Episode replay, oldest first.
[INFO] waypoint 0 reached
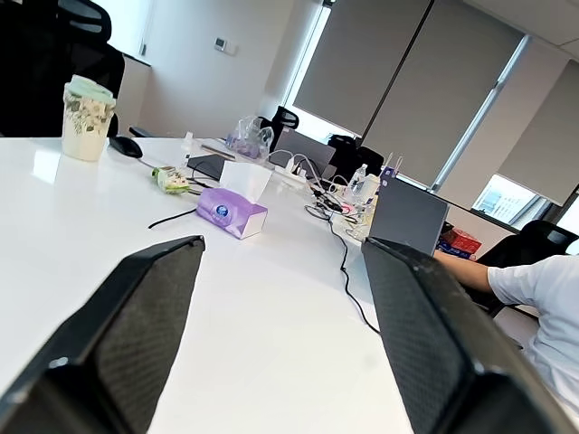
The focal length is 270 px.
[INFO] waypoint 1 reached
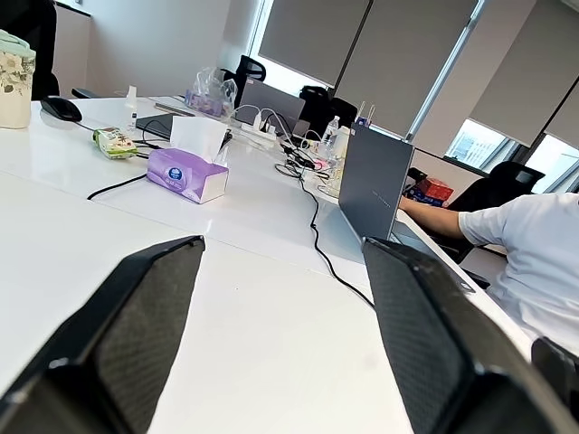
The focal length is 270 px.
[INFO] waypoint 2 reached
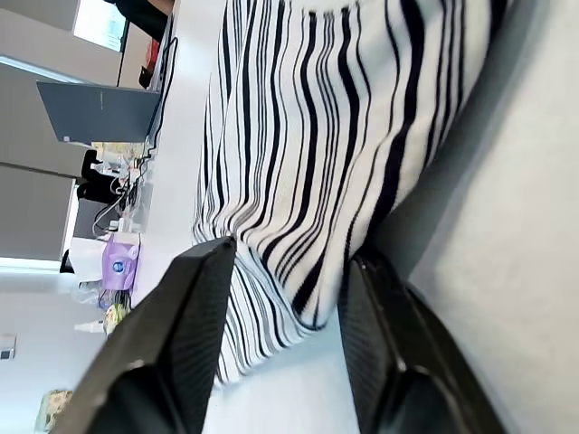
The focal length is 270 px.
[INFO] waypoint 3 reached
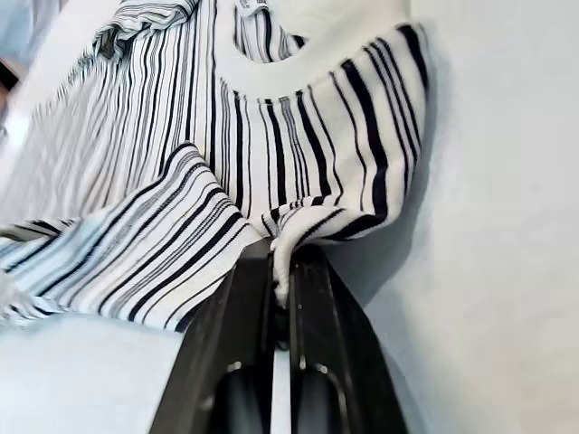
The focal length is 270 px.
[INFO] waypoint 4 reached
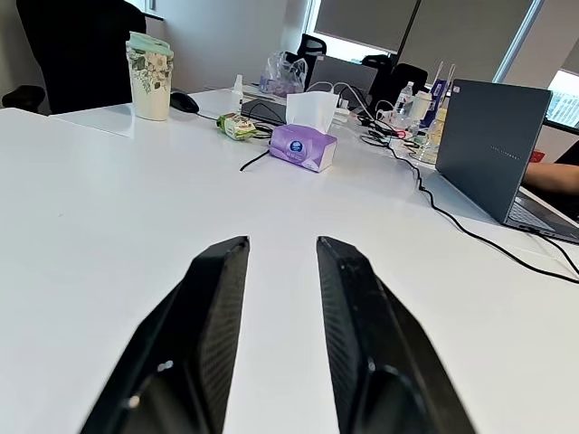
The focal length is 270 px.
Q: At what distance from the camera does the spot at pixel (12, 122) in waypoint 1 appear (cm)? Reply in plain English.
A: Its depth is about 50.4cm.
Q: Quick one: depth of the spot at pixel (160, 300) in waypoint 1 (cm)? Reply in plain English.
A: Around 6.9cm.
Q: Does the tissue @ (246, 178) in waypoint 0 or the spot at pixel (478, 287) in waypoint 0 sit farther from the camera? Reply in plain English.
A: Looks like the spot at pixel (478, 287) in waypoint 0.
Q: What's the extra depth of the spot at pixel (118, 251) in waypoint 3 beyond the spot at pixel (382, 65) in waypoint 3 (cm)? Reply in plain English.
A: Depth difference is 5.1cm.
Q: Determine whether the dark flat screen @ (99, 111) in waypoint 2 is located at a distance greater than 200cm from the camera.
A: No.
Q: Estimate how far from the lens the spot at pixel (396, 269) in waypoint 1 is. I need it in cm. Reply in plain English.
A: Looks like 7.3cm.
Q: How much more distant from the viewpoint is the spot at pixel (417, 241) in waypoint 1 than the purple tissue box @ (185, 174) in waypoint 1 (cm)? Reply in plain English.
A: Around 28.3cm deeper.
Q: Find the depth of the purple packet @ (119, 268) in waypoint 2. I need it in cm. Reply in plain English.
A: Maybe 65.5cm.
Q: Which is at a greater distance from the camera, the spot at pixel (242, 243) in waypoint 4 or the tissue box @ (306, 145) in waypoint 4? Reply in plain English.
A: the tissue box @ (306, 145) in waypoint 4
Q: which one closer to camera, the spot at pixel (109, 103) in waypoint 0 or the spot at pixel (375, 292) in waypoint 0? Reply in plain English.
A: I'd say the spot at pixel (375, 292) in waypoint 0.
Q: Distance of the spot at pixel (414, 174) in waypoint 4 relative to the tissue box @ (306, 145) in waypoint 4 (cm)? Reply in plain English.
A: approx 36.3cm
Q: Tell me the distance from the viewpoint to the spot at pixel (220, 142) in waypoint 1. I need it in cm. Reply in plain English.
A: 55.2cm, roughly.
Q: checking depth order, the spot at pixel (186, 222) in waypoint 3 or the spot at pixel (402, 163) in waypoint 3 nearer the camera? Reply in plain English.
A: The nearer one is the spot at pixel (402, 163) in waypoint 3.
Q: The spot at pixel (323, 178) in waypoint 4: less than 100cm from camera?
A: Yes.
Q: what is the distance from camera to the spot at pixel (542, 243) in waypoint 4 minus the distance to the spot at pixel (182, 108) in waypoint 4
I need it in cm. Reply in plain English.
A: -20.5cm.
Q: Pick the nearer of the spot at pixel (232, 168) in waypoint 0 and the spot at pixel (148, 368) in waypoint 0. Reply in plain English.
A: That would be the spot at pixel (148, 368) in waypoint 0.
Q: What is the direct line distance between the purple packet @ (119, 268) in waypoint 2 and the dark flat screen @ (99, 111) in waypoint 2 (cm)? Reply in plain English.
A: Roughly 41.3cm.
